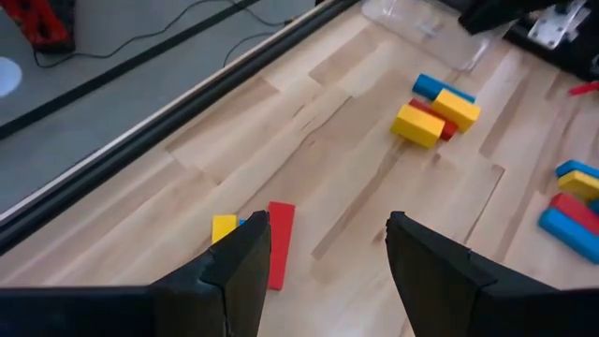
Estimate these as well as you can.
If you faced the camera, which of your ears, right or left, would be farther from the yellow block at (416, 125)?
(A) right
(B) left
A
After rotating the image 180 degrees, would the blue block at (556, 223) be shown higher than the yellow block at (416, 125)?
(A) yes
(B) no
A
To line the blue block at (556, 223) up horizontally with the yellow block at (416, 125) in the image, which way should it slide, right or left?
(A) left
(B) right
A
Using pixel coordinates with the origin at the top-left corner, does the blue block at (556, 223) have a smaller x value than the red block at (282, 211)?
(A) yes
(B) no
B
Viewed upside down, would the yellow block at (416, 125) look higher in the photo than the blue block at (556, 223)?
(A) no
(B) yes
A
